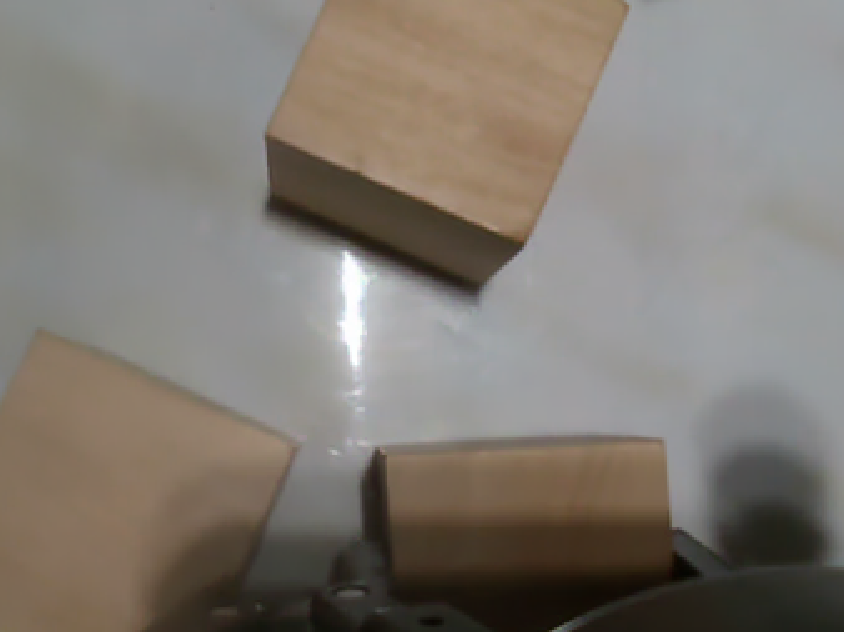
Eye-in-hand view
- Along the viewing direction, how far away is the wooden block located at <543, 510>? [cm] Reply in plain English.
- 18.4 centimeters.
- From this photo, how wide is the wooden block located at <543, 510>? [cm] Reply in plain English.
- Just about 2.2 centimeters.
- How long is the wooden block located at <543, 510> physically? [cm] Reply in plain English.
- Somewhere around 4.5 centimeters.
